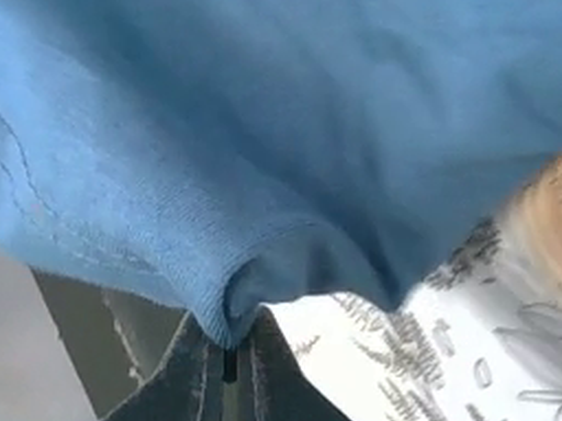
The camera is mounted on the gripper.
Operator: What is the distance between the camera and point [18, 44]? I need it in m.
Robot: The depth is 0.14m.
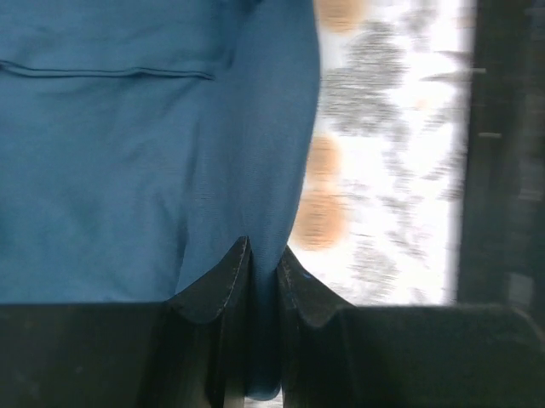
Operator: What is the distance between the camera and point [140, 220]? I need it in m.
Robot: The depth is 0.19m.
